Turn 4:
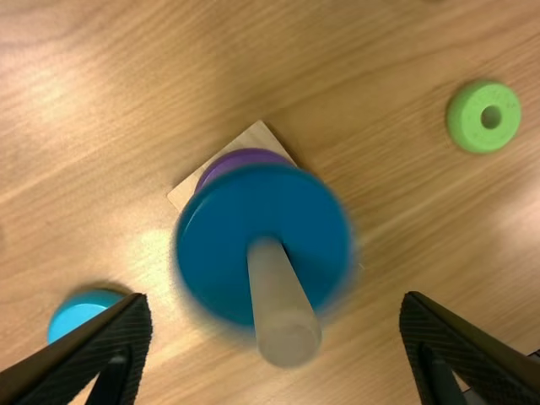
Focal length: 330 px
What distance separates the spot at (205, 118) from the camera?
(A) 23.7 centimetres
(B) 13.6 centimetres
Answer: A
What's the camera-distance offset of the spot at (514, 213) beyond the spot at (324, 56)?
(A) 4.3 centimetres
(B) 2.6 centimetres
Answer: A
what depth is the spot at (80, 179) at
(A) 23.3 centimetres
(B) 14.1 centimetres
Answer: A
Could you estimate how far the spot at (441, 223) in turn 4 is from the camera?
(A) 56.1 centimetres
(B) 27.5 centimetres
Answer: B
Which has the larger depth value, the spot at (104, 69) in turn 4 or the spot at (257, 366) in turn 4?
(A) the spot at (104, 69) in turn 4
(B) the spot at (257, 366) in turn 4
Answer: B
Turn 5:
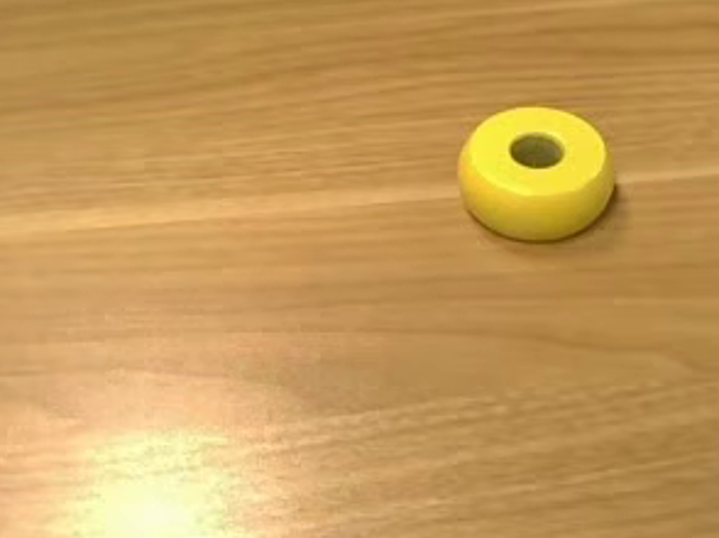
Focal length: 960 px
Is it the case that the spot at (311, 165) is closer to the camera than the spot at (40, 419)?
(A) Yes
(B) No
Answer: B
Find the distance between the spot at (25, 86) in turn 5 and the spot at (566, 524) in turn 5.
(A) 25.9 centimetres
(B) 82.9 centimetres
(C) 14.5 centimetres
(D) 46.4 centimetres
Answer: A
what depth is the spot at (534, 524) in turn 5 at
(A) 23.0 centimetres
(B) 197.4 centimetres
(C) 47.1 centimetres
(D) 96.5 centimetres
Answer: A
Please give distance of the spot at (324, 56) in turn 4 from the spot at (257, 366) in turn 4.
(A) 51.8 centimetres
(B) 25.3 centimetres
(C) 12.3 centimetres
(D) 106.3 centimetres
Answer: B
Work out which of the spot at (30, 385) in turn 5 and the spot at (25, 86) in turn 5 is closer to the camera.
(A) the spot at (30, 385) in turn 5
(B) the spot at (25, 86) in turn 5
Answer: A
